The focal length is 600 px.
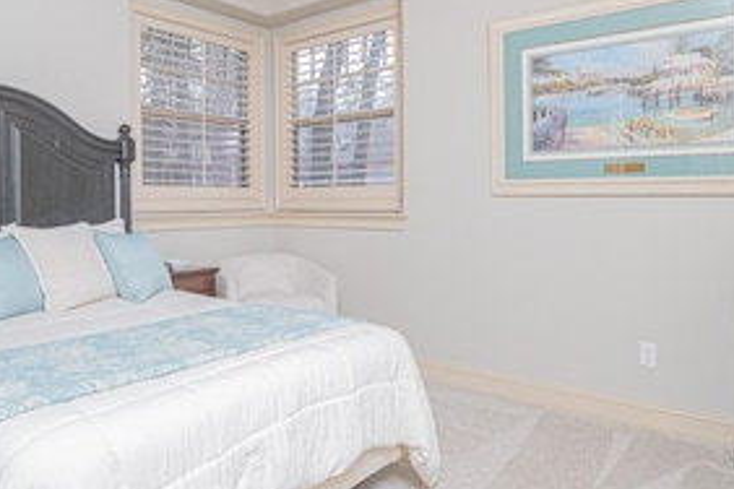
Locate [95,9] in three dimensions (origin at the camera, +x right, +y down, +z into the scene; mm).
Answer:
(-1689, -1462, 3456)

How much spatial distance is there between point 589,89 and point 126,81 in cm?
280

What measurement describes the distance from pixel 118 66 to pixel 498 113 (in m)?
2.39

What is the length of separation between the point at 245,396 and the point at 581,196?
7.41 feet

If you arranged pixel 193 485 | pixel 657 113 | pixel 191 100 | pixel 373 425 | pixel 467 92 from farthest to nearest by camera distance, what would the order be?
pixel 191 100, pixel 467 92, pixel 657 113, pixel 373 425, pixel 193 485

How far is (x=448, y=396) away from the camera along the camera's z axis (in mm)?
3656

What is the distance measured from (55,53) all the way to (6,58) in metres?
0.29

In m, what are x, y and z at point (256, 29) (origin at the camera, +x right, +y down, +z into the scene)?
(-0.94, -1.80, 4.78)

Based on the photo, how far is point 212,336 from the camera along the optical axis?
222 centimetres

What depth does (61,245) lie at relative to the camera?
9.47 feet

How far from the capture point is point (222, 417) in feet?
5.55

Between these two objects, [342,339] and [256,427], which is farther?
[342,339]

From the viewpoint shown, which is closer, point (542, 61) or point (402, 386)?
point (402, 386)

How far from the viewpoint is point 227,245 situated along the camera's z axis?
4.56 m

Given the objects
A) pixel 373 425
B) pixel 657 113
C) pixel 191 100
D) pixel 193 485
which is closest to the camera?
pixel 193 485

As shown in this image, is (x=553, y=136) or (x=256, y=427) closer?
(x=256, y=427)

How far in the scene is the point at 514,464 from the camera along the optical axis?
2783 mm

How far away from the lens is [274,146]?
4.89 m

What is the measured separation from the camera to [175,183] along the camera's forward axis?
4256mm

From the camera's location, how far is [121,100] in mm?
3679

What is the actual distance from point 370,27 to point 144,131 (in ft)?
5.91

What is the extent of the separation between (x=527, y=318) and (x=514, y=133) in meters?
1.06

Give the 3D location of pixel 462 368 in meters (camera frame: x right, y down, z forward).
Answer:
(0.56, 0.74, 3.84)
